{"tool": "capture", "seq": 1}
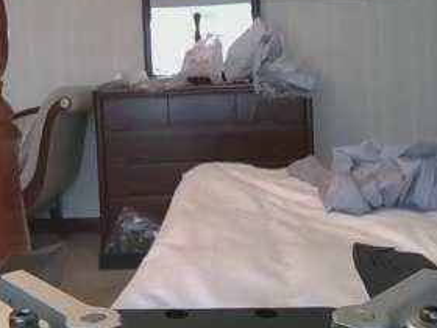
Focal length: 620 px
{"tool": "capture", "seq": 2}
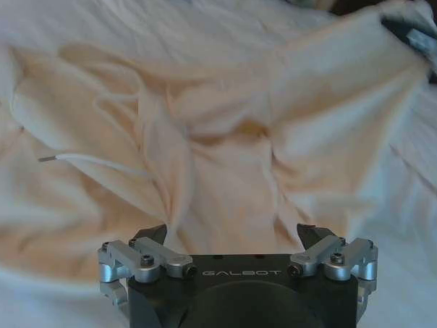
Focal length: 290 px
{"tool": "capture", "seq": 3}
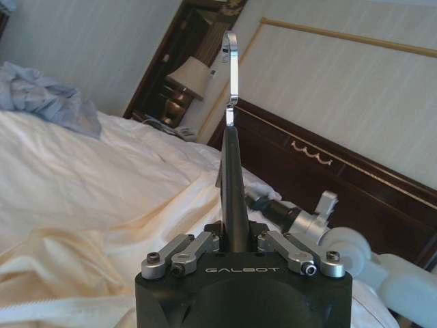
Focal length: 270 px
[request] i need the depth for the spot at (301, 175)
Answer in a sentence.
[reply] The depth of the spot at (301, 175) is 2.01 m.
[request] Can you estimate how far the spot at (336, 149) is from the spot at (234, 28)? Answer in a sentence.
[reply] Between the spot at (234, 28) and the spot at (336, 149), the distance is 1.81 m.
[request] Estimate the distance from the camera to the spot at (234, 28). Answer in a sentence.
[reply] The z-distance from the camera to the spot at (234, 28) is 2.88 m.
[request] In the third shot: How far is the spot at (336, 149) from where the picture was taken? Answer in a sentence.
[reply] From where the picture was taken, the spot at (336, 149) is about 1.89 m away.
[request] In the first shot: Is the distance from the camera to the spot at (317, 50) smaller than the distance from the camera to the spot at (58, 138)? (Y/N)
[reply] N
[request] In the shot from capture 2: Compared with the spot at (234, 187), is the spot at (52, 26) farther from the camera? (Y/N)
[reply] Y
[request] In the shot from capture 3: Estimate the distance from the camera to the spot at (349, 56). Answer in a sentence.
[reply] The depth of the spot at (349, 56) is 2.05 m.
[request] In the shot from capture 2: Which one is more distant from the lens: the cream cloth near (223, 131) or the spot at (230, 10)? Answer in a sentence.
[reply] Depth comparison of the cream cloth near (223, 131) and the spot at (230, 10): the farther is the spot at (230, 10).
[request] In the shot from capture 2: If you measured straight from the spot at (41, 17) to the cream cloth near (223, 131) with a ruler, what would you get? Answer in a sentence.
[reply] The spot at (41, 17) and the cream cloth near (223, 131) sit about 0.37 m from each other.
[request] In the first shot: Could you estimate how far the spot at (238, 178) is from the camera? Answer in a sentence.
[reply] Judging by eye, the spot at (238, 178) is 1.64 m from the camera.
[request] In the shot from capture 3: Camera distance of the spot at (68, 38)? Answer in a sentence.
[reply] Seen from the camera, the spot at (68, 38) lies at a depth of 3.01 m.
